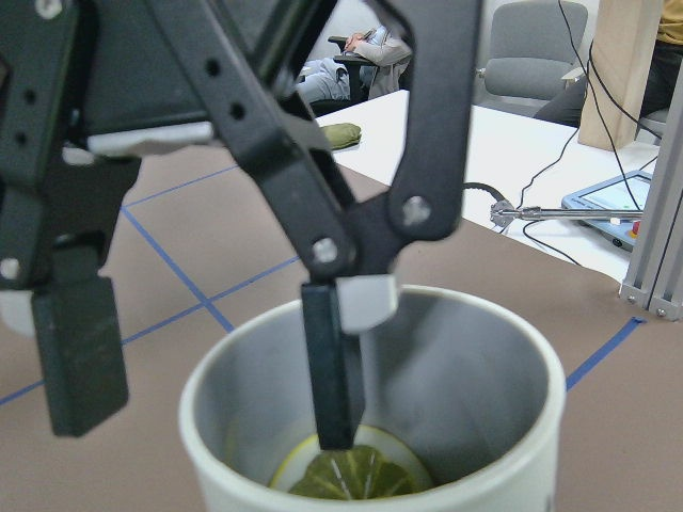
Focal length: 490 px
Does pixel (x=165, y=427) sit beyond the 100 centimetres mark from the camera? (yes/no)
no

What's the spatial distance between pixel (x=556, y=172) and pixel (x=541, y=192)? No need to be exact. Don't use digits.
eleven centimetres

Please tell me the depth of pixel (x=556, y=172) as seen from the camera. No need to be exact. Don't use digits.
one hundred nine centimetres

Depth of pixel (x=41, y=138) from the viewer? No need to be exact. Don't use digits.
twelve centimetres

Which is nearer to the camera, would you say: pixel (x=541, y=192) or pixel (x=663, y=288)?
pixel (x=663, y=288)

